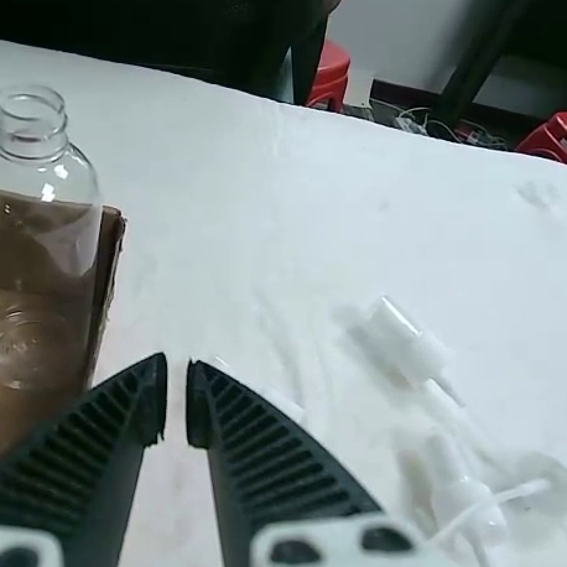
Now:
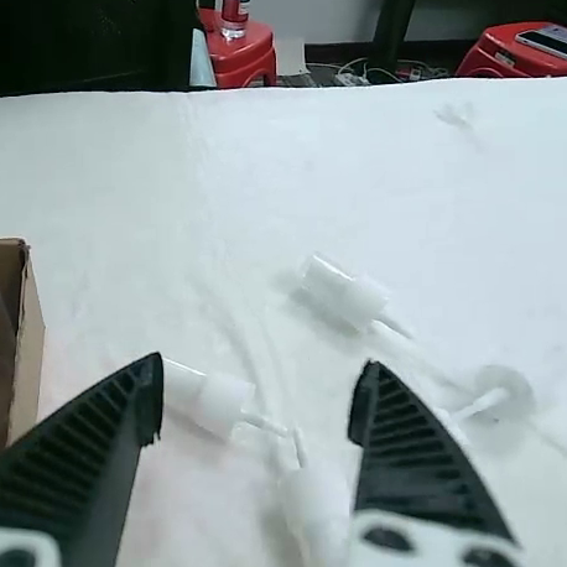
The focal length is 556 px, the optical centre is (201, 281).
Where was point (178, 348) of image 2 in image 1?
[234, 354]
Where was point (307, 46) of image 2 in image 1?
[376, 81]
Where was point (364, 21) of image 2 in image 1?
[438, 73]
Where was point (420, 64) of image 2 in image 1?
[480, 129]
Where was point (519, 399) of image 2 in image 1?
[561, 494]
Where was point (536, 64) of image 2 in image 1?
out of view
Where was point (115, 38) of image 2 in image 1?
[214, 30]
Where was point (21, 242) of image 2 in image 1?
[118, 213]
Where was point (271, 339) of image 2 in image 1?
[323, 370]
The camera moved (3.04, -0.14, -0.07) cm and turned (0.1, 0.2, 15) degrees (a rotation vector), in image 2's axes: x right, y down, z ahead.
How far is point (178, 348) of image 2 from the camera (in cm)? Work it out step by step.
Match in image 1: (234, 354)
Lens distortion: small
Without the rotation = (234, 354) rotated by (-0.1, -0.2, -15) degrees = (250, 344)
Shift in x = 250 - 178 = 72 px
Pixels from centre = 250 - 201 = 49 px
Depth = (focal length * move right - pixels from centre * move ahead) / shift = (556 * 3.04 - 49 * (-0.07)) / 72 = (1690.24 - (-3.43)) / 72 = 1693.67 / 72 = 23.5 cm
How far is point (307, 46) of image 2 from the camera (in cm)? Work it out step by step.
Match in image 1: (376, 81)
Lens distortion: small
Without the rotation = (376, 81) rotated by (-0.1, -0.2, -15) degrees = (316, 44)
Shift in x = 316 - 307 = 9 px, too small to triangulate
Estimated depth: about 193.0 cm
